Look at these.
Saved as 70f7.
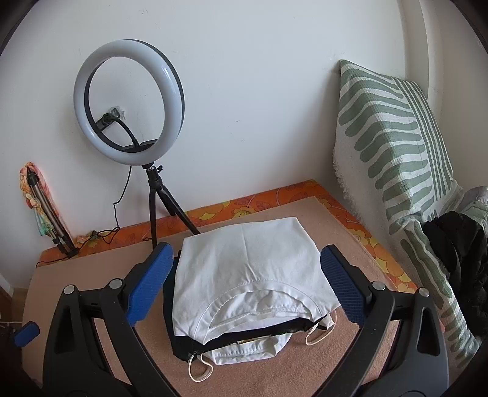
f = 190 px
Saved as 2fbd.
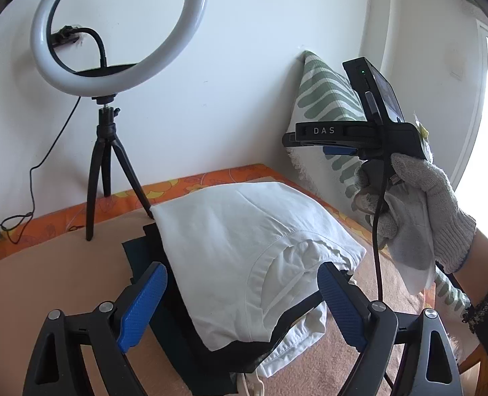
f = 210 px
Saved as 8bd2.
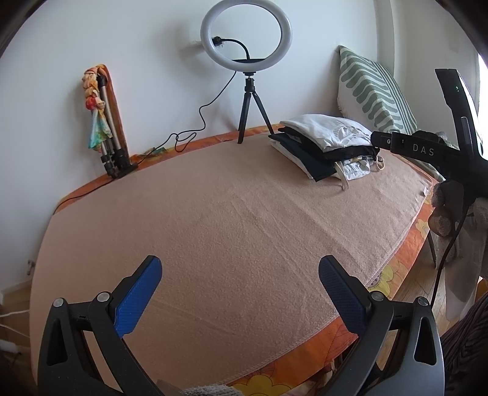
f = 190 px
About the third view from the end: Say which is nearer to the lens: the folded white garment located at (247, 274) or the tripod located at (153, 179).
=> The folded white garment sits closer.
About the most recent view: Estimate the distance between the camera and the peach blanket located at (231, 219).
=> 301 mm or so.
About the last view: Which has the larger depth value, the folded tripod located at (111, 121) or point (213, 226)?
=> Farther: the folded tripod located at (111, 121)
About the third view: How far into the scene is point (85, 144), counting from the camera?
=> Somewhere near 405 mm.
